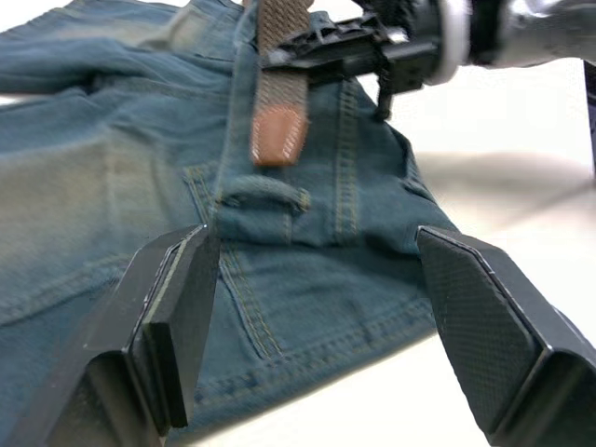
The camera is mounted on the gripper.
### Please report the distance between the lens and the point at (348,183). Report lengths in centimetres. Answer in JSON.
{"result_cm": 22.3}

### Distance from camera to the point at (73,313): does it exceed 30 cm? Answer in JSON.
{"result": false}

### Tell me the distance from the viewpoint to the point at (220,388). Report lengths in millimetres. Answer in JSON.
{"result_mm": 144}

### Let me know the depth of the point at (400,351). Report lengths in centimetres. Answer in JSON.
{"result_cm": 16.6}

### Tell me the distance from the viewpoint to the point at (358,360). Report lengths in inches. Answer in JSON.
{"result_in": 6.3}

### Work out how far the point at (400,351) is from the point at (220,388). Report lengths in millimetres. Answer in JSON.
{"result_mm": 81}

